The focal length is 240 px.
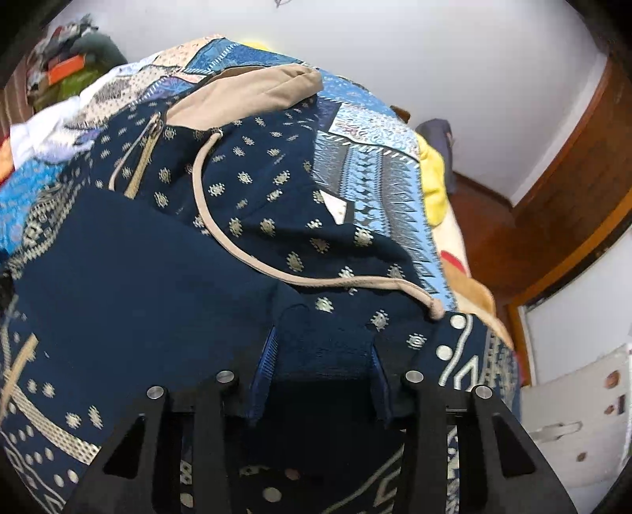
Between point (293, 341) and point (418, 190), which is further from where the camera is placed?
point (418, 190)

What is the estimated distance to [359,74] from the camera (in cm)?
99.4

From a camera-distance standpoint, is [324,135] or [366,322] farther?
[324,135]

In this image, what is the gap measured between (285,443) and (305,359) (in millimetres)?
41

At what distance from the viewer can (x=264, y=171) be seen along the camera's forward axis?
0.165 m

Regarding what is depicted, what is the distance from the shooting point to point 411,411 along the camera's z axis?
0.060 metres

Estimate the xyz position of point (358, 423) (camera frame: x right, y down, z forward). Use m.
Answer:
(0.018, 0.070, 0.092)

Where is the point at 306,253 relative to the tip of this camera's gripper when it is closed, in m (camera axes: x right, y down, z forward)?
(-0.008, -0.044, 0.009)

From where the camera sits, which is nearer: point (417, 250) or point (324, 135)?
point (417, 250)

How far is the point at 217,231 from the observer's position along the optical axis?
5.48 inches

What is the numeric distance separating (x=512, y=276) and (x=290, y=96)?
1536 millimetres

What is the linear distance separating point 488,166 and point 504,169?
173 millimetres

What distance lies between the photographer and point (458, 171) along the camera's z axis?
1.452m

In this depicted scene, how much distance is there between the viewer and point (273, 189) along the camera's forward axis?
148 mm

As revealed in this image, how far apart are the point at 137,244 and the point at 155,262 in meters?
0.021

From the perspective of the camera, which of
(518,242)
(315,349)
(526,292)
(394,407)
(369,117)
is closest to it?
(394,407)

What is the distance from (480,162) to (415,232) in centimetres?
174.0

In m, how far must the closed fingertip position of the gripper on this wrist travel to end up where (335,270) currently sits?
0.036

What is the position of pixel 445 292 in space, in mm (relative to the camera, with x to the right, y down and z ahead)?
(86, 17, 148)

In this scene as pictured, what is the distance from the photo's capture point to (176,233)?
0.440 feet

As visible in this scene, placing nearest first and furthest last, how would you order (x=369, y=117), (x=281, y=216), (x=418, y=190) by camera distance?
(x=281, y=216) → (x=418, y=190) → (x=369, y=117)

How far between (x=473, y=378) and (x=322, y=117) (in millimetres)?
342

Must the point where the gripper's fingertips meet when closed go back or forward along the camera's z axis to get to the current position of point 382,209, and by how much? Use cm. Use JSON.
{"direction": "forward", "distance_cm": 6.1}

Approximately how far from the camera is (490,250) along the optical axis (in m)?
1.200

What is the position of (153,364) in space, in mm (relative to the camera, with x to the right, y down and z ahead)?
(-84, 50, 95)

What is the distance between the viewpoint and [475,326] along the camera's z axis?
112mm

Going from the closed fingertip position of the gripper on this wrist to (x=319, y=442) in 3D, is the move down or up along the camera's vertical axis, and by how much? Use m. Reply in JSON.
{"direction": "down", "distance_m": 0.041}
